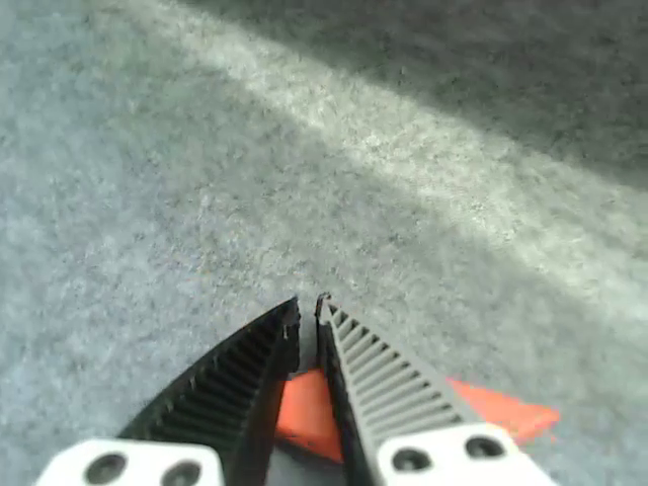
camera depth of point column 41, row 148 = 6.0 in
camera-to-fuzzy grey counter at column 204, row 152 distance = 5.9 in
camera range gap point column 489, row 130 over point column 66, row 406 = 1.5 in
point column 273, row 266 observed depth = 5.2 in
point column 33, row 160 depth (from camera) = 5.9 in
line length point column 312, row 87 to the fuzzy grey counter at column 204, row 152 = 1.8 in
